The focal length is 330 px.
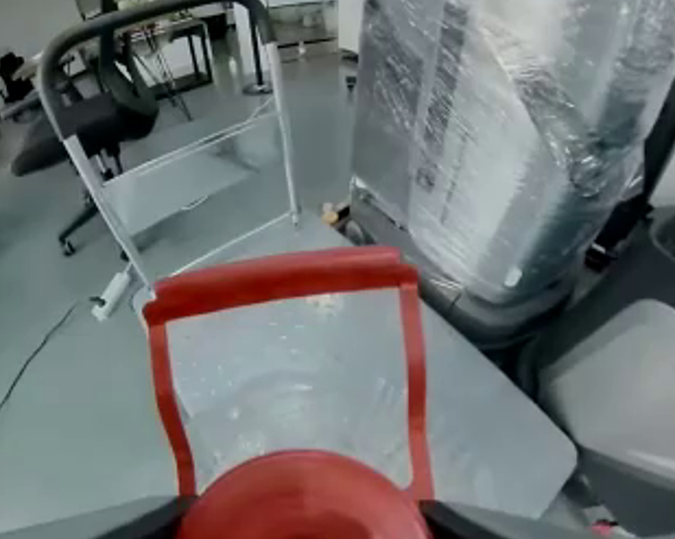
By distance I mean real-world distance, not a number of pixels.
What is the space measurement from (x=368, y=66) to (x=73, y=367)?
1.276 meters

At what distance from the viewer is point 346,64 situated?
120.59 inches

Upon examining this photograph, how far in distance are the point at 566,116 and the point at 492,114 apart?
133 mm

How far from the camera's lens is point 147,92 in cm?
112.9

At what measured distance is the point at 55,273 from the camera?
1.186 metres

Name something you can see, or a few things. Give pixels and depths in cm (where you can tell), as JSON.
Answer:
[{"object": "red carry handle", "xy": [304, 502]}, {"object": "plastic-wrapped load", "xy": [523, 62], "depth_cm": 51.6}]

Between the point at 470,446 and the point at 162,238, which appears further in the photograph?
the point at 162,238

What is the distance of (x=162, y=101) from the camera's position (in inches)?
98.69

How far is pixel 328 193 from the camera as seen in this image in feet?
5.053

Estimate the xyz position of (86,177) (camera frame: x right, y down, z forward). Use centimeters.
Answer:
(-50.1, -21.0, 57.4)

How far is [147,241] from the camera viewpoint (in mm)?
1307

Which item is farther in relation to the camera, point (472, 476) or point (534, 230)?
point (534, 230)

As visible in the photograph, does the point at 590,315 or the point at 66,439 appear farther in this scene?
the point at 66,439

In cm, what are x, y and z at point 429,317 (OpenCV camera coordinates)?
(23.5, 11.8, 83.2)

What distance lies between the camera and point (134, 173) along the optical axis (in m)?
0.640

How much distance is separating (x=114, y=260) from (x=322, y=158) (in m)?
1.137

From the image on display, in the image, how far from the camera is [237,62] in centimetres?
303.0

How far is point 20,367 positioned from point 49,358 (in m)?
0.143
